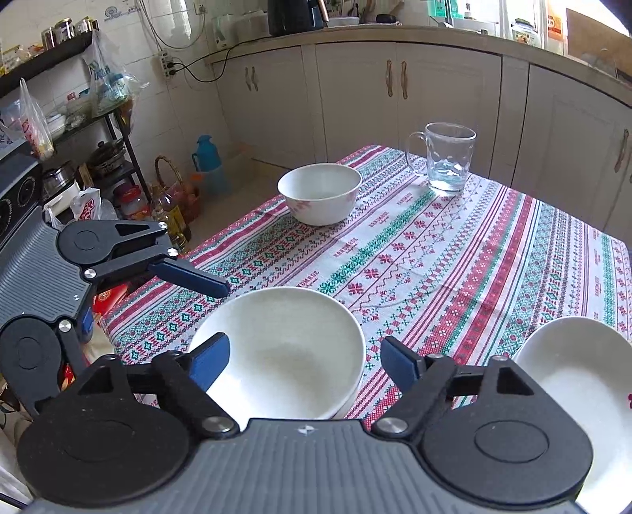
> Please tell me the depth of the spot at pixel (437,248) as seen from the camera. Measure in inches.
Approximately 12.9 inches.
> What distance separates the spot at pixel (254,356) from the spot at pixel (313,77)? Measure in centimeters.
That's roughly 126.9 centimeters.
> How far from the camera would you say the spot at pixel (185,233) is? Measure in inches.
It's roughly 52.7 inches from the lens.
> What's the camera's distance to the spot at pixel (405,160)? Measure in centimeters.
It's about 51.4 centimeters away.
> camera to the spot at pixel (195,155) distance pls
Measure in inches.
Maybe 61.1 inches.
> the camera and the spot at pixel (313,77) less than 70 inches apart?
Yep
